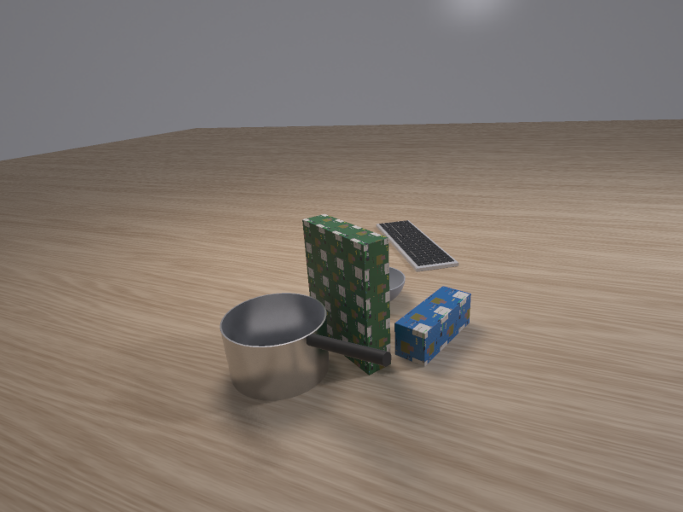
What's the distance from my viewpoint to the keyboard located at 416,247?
About 137.1 centimetres.
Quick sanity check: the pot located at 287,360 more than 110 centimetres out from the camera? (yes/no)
No
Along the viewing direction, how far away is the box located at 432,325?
82.6 centimetres from the camera.
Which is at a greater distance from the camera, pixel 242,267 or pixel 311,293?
I'd go with pixel 242,267.
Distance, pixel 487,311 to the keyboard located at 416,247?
Best guess: 40.8 centimetres.
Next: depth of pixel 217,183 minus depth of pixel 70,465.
It's 192.1 centimetres farther away.
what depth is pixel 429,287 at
114.2 centimetres.
